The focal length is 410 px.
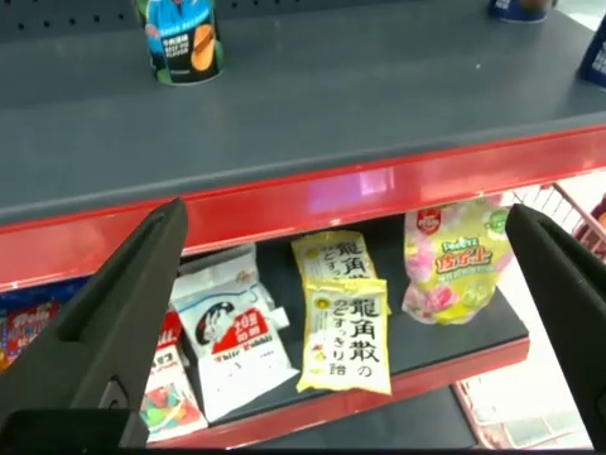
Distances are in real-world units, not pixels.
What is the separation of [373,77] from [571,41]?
23.4 centimetres

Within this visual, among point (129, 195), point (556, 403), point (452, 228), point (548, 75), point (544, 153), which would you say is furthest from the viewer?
point (556, 403)

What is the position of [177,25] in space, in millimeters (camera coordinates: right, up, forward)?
(-101, 162, 339)

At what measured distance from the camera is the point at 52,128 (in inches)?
13.06

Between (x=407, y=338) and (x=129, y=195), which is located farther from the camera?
(x=407, y=338)

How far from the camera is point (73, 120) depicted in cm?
33.8

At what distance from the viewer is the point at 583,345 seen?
9.1 cm

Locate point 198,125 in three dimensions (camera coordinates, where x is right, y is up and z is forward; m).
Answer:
(-0.080, 0.078, 0.324)

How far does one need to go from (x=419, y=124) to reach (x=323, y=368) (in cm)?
39.6

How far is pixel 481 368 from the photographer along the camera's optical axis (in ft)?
2.105

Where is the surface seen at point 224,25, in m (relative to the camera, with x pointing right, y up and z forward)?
(-0.088, 0.227, 0.473)

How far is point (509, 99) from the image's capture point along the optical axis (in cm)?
33.9

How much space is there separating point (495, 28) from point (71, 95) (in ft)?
1.440

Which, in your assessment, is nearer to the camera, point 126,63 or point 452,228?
point 126,63

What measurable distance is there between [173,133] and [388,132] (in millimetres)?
162

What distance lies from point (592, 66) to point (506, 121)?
126 mm

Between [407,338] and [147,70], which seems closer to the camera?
[147,70]

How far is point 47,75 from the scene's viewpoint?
0.398 m

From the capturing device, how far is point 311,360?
59.6 centimetres

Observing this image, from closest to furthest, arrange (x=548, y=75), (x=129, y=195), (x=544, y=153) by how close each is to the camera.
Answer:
1. (x=129, y=195)
2. (x=544, y=153)
3. (x=548, y=75)

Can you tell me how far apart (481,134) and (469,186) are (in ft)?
0.128

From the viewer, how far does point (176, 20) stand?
0.336 metres

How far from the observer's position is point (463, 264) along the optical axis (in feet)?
1.943
